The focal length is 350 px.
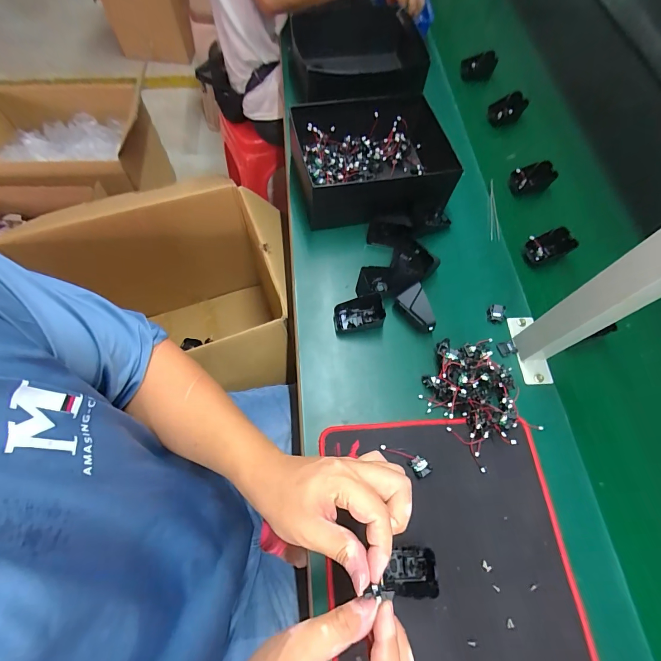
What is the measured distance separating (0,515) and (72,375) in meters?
0.109

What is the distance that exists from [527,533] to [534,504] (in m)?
0.033

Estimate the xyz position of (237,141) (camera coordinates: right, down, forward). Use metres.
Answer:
(-0.258, -0.524, 0.971)

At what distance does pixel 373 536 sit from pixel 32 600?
20.6 cm

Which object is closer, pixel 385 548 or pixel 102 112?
pixel 385 548

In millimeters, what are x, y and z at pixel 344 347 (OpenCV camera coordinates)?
(20, 24, 491)

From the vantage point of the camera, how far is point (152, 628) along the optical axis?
0.881 ft

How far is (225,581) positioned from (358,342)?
1.043 feet

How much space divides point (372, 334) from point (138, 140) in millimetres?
1124

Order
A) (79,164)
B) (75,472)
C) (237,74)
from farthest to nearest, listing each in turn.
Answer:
(79,164), (237,74), (75,472)

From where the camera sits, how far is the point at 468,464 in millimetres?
429

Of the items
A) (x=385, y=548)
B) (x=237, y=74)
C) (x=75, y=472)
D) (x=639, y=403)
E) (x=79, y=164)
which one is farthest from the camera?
(x=79, y=164)

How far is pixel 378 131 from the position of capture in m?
0.588

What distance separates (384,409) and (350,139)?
44.7cm

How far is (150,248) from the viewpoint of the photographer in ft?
2.733

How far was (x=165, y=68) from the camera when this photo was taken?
1449 mm

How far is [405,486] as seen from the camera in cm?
28.4

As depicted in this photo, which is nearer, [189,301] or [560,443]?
[560,443]

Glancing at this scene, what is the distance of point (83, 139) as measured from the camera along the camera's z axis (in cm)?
103.7

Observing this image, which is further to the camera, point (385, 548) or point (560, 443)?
point (560, 443)

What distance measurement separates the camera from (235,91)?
2.713ft

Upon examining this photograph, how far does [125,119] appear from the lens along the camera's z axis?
3.513 feet

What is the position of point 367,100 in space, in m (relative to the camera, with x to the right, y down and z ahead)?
(0.059, -0.364, 0.553)
